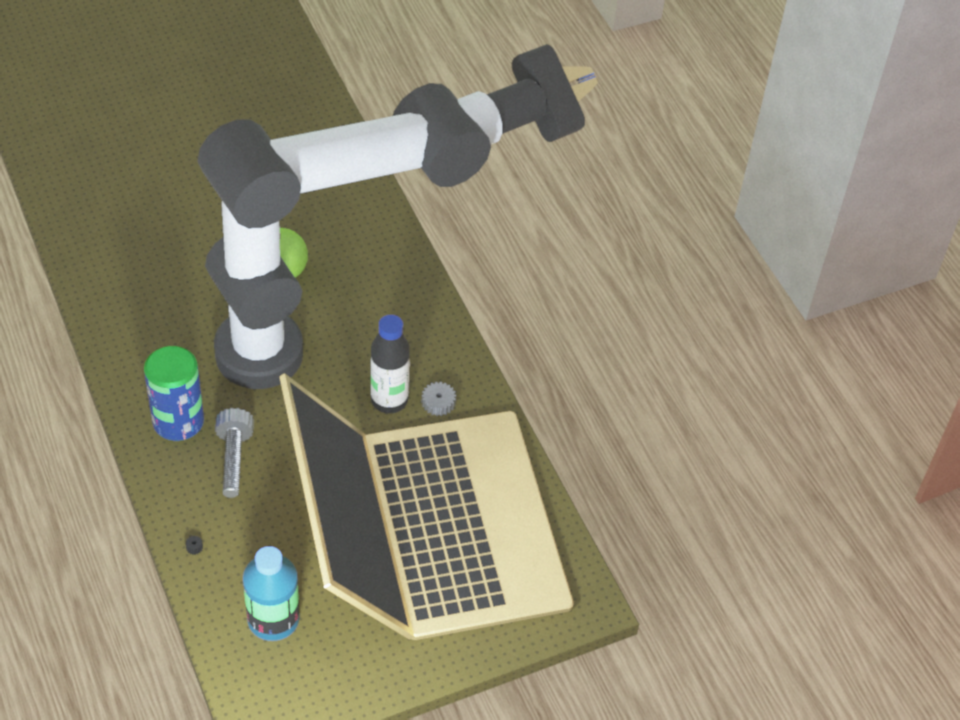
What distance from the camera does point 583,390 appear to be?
3.565 meters

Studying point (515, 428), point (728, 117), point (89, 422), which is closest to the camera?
point (515, 428)

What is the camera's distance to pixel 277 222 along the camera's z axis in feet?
7.135

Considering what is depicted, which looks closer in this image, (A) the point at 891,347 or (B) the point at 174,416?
(B) the point at 174,416

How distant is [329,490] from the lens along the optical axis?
2119 mm

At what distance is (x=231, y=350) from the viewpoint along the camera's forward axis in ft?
7.727

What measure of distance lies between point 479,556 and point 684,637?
3.684 ft

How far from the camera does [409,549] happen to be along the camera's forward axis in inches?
86.92

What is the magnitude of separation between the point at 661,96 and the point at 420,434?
197.2cm

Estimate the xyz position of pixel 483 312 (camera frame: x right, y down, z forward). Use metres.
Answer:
(0.007, -0.098, 3.675)

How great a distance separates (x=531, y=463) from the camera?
231.2cm

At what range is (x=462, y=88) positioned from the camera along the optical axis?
407.5cm

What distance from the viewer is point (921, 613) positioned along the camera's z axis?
3290mm

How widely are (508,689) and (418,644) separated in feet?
3.431

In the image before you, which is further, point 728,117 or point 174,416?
point 728,117

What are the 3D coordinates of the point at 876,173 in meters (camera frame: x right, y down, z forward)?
(0.752, -0.354, 3.389)

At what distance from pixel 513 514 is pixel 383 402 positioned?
0.765 feet
